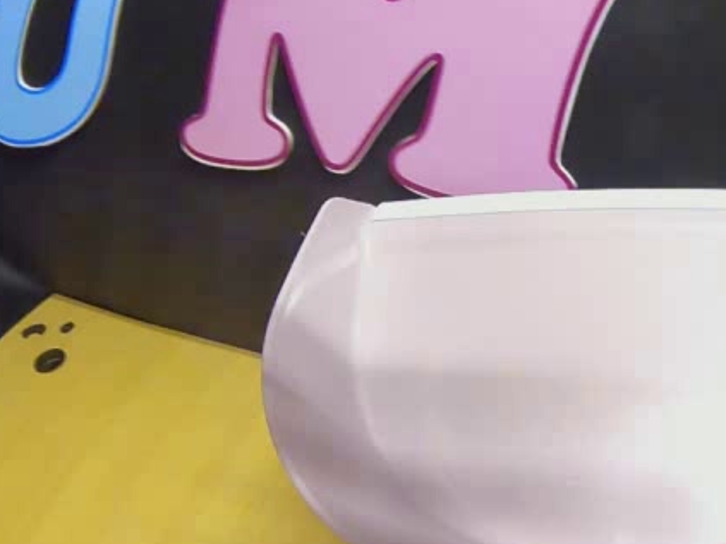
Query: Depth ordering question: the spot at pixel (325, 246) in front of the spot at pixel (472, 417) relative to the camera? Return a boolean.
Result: False
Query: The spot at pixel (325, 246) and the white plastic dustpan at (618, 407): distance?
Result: ~4.7 inches
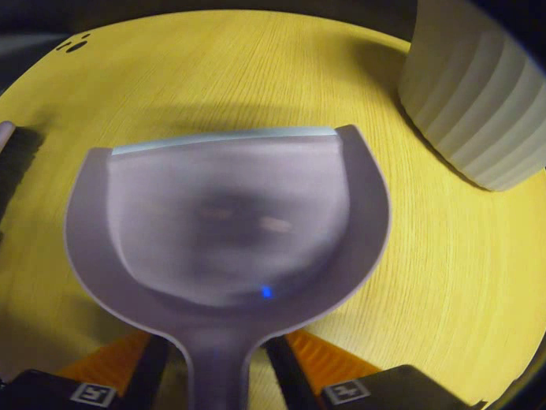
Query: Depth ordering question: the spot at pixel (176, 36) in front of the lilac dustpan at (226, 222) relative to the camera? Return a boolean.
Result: False
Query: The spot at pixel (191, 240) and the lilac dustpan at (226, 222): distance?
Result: ~1.2 inches
